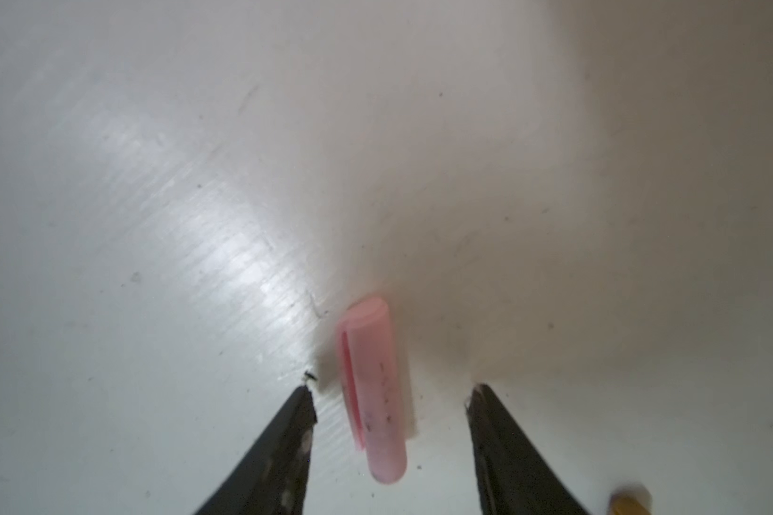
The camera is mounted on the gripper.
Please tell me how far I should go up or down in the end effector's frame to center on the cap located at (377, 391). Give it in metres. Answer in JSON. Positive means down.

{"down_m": -0.003}

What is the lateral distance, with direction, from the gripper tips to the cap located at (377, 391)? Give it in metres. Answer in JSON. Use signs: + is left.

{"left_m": 0.003}

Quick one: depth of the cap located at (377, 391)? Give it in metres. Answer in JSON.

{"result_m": 0.094}

